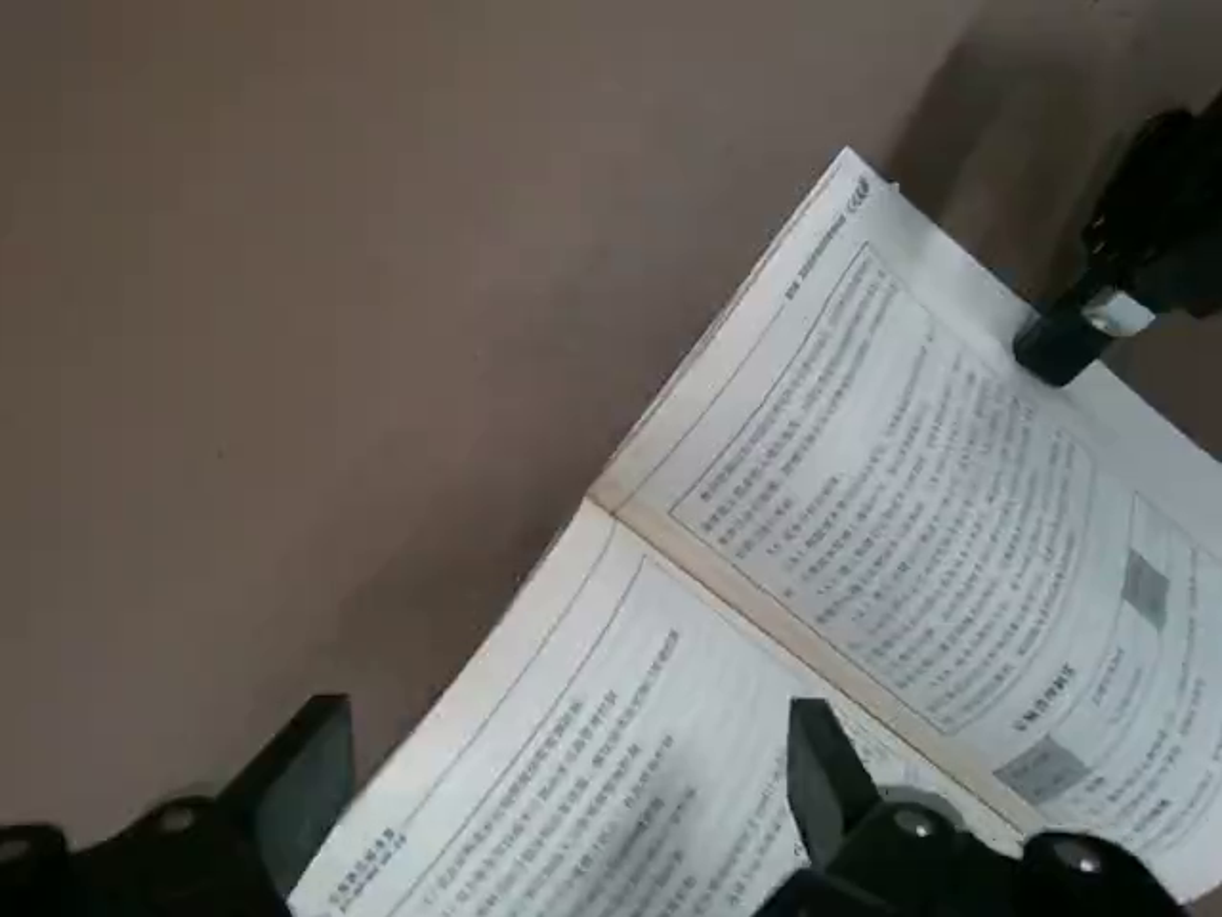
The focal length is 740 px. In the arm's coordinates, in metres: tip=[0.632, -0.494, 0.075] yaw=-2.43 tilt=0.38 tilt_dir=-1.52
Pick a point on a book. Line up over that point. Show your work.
Book: pixel (854, 514)
Going straight down, the gripper lands at: (550, 686)
Error right in the picture: about 0.092 m
Error up in the picture: about 0.047 m
Picture right, in the arm's axes = (cos(yaw), sin(yaw)) = (cos(-2.43), sin(-2.43)) = (-0.757, -0.653)
Picture up, in the arm's axes = (-sin(yaw), cos(yaw)) = (0.653, -0.757)
Move = error right * picture right + error up * picture up = 0.092 * (-0.757, -0.653) + 0.047 * (0.653, -0.757) = (-0.039, -0.096) m
New position = tip + move = (0.632, -0.494) + (-0.039, -0.096) = (0.593, -0.590) m
Length of the move = sqrt((-0.039)^2 + (-0.096)^2) = 0.104 m
Lined up before moving (within 0.02 m)? 0.104 >= 0.02, so no
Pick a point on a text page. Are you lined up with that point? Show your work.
Text page: pixel (995, 539)
Going straight down, the gripper lands at: (550, 686)
Error right in the picture: about 0.140 m
Error up in the picture: about 0.040 m
Picture right, in the arm's axes = (cos(yaw), sin(yaw)) = (cos(-2.43), sin(-2.43)) = (-0.757, -0.653)
Picture up, in the arm's axes = (-sin(yaw), cos(yaw)) = (0.653, -0.757)
Move = error right * picture right + error up * picture up = 0.140 * (-0.757, -0.653) + 0.040 * (0.653, -0.757) = (-0.080, -0.122) m
New position = tip + move = (0.632, -0.494) + (-0.080, -0.122) = (0.552, -0.616) m
Length of the move = sqrt((-0.080)^2 + (-0.122)^2) = 0.146 m
Lined up (within 0.02 m)? 0.146 >= 0.02, so no
